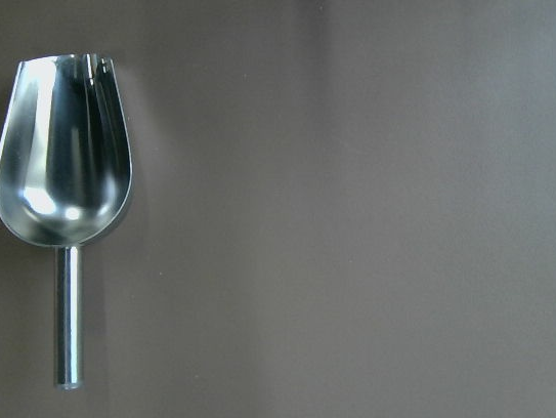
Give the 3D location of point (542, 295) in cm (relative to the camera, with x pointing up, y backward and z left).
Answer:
(-6.5, -34.9, -19.8)

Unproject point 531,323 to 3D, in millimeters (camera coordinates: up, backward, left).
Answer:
(-86, -350, -191)

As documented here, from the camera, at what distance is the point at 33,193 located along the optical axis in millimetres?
342

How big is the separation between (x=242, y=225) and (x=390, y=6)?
0.197m

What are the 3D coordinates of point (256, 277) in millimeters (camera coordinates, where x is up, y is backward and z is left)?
(-52, -361, 16)

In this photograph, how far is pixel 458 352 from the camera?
35.4cm

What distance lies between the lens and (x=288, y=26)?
35.4cm

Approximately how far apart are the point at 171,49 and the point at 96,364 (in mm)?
247

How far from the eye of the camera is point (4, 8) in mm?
365

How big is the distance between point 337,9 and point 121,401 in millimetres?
340

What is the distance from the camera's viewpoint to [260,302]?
1.184 feet

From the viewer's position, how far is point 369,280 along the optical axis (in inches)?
14.01

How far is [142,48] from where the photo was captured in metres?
0.361

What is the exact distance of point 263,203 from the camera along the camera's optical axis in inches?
14.13

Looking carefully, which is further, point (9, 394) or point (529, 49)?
point (9, 394)

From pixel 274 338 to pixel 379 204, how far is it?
0.424 ft

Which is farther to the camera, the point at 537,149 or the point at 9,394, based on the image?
the point at 9,394

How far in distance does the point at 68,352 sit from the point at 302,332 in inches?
6.55

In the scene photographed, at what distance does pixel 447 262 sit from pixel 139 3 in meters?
0.303

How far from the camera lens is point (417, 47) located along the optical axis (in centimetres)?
34.9
